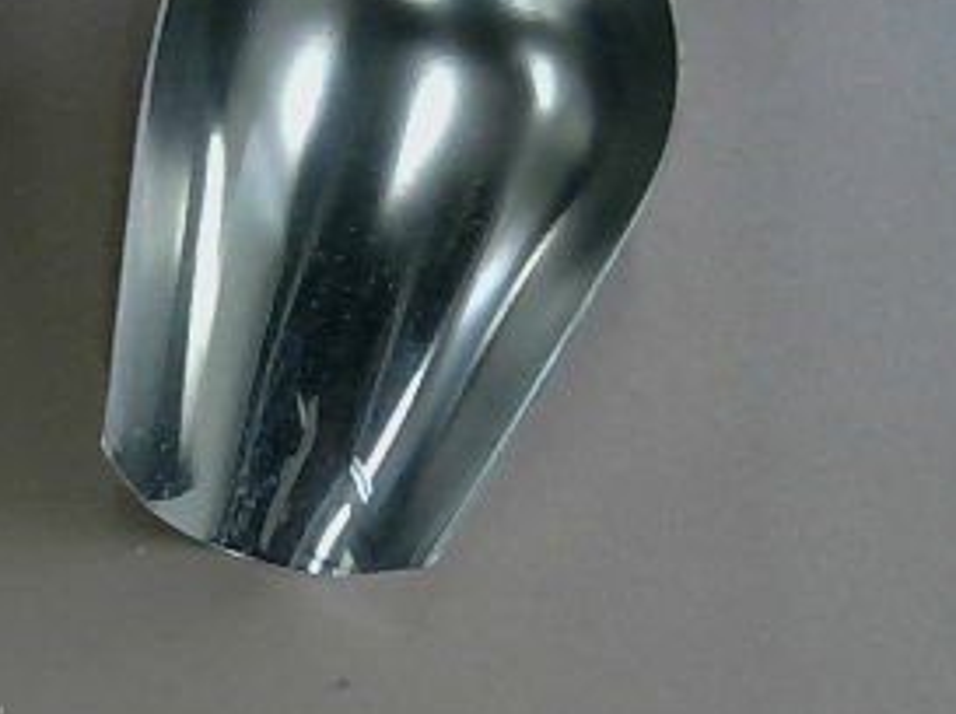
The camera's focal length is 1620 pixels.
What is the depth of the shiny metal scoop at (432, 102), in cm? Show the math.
True size ~ 9.6 cm
Edge pixels: (151, 56), (663, 141)
Size in pixels = sqrt((663 - 151)**2 + (141 - 56)**2) = 519 px
Depth = focal length * true size / size in pixels = 1620 * 9.6 / 519 = 30.0 cm
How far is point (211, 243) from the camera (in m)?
0.31
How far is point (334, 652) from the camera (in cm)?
33.6
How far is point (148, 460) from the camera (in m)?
0.31
